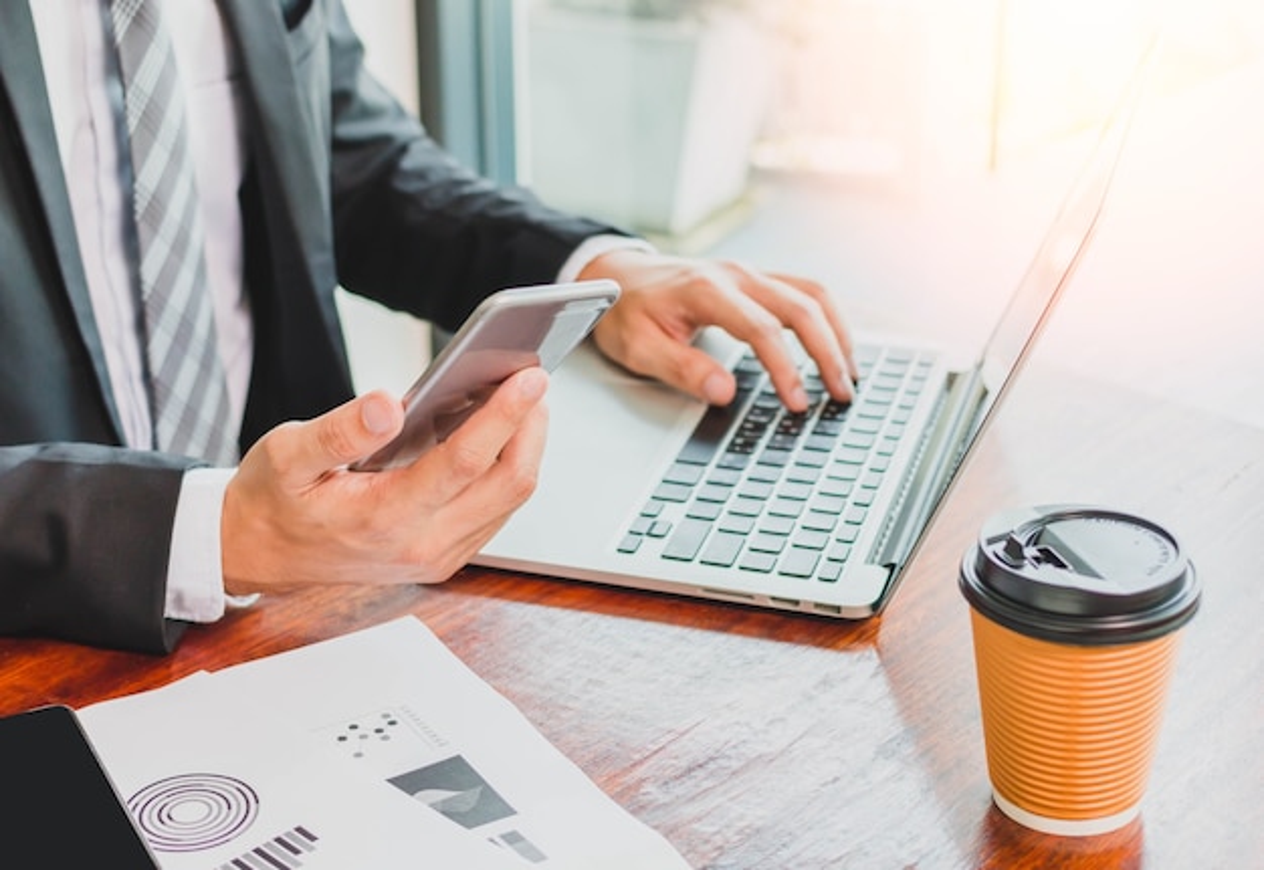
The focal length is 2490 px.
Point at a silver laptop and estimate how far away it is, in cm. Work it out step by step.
Pixel: (776, 459)
Opposite edges: (479, 562), (1091, 235)
Apparent span = √((1091 − 479)² + (562 − 235)²) = 694 px
True span ≈ 33.5 cm
Distance from the camera = focal length × true span ÷ apparent span = 2490 × 33.5 ÷ 694 = 120.2 cm
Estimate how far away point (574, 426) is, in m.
1.282
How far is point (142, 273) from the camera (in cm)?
134.5
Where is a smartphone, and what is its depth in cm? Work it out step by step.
Pixel: (493, 360)
Opposite edges: (352, 469), (612, 281)
Apparent span = √((612 − 352)² + (469 − 281)²) = 321 px
True span ≈ 13.5 cm
Distance from the camera = focal length × true span ÷ apparent span = 2490 × 13.5 ÷ 321 = 104.7 cm
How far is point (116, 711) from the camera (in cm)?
101.4
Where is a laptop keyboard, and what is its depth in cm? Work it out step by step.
Pixel: (784, 473)
Opposite edges: (618, 550), (929, 372)
Apparent span = √((929 − 618)² + (550 − 372)²) = 358 px
True span ≈ 17.4 cm
Distance from the camera = focal length × true span ÷ apparent span = 2490 × 17.4 ÷ 358 = 121.0 cm
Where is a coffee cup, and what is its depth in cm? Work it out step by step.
Pixel: (1073, 659)
Opposite edges: (1065, 832), (1081, 505)
Apparent span = √((1081 − 1065)² + (832 − 505)²) = 327 px
True span ≈ 12.2 cm
Distance from the camera = focal length × true span ÷ apparent span = 2490 × 12.2 ÷ 327 = 92.9 cm
